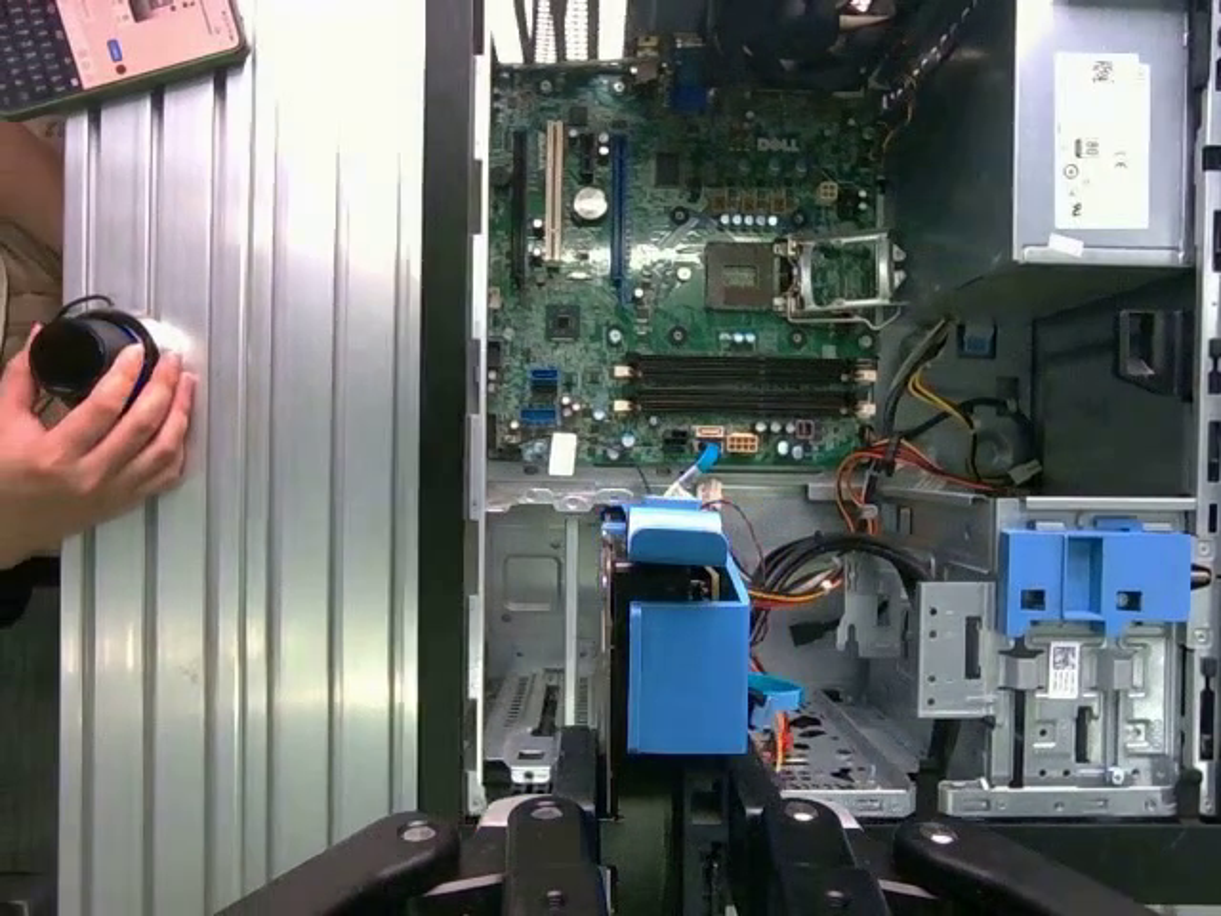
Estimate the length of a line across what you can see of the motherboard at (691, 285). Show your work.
Physical size ≈ 23.0 cm
Edge pixels: (689, 457), (694, 52)
Size in the image = √((694 - 689)² + (457 - 52)²) = 405 px
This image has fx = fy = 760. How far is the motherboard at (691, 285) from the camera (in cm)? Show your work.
Distance from the camera = focal length · physical size / size in the image = 760 · 23.0 / 405 = 43.2 cm
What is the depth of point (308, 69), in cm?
48.1
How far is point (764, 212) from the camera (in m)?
0.47
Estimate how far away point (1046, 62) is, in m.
0.33
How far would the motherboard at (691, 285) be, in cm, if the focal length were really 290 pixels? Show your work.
Distance from the camera = focal length · physical size / size in the image = 290 · 23.0 / 405 = 16.5 cm
